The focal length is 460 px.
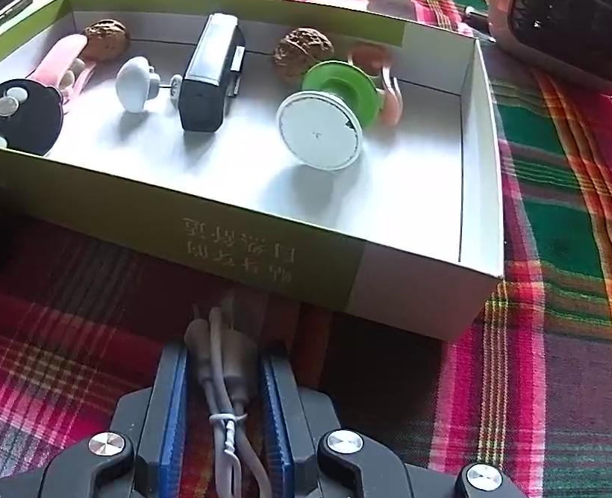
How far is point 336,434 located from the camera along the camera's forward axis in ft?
0.28

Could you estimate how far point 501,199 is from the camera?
0.13 metres

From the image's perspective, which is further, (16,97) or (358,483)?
(16,97)

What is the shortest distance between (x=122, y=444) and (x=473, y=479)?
6.5 centimetres

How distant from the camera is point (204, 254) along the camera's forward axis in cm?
13.6

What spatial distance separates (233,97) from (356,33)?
0.07m

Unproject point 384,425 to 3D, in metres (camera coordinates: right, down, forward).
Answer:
(0.024, 0.049, 0.122)

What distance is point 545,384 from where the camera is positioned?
13.2 centimetres

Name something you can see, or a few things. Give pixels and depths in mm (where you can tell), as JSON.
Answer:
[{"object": "shallow green box", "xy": [267, 254], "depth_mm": 127}, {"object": "bundled white cable", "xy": [233, 411]}]

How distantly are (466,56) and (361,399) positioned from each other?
17.0 cm

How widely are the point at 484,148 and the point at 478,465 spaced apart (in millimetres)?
117

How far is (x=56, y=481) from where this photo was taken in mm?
61

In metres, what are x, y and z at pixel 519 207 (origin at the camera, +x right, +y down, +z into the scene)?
(0.091, -0.017, 0.180)

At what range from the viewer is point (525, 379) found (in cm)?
13.3

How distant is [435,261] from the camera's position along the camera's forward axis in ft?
0.36

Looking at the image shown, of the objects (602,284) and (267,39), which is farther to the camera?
(267,39)

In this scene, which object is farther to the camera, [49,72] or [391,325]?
[49,72]

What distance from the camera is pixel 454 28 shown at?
283 millimetres
